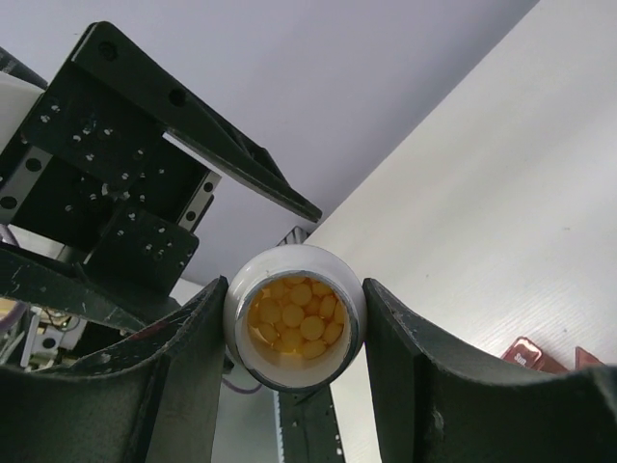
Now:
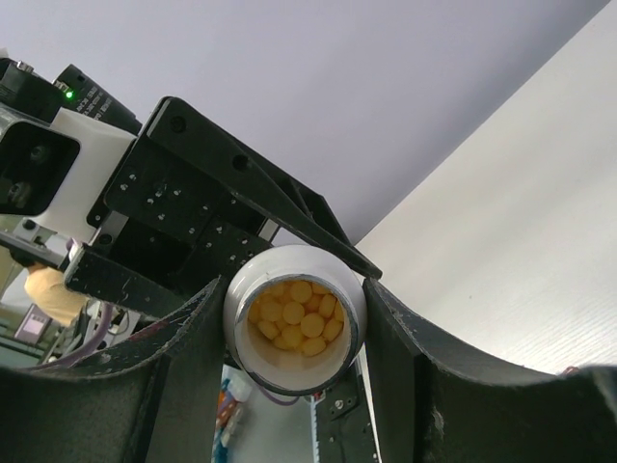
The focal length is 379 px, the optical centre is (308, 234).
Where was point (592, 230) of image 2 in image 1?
[539, 205]
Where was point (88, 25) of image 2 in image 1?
out of view
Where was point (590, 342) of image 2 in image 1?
[538, 313]
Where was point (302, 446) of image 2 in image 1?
[266, 432]
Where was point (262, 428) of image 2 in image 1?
[226, 418]
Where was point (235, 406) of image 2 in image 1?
hidden
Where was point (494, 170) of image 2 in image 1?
[448, 150]
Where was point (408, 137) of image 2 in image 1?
[365, 119]
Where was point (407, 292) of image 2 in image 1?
[367, 274]
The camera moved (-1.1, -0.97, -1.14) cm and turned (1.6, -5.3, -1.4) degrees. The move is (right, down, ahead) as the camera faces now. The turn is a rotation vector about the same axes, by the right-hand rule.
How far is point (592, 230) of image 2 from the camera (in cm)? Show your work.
In image 1: (539, 205)
Lens distortion: small
With the camera's turn undone = (539, 205) rotated by (-1.6, 5.3, 1.4) degrees = (590, 221)
Shift in y = 221 - 230 = -9 px, too small to triangulate
Depth: about 42.9 cm
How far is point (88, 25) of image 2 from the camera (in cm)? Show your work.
In image 1: out of view, so can't triangulate
Depth: about 62.0 cm
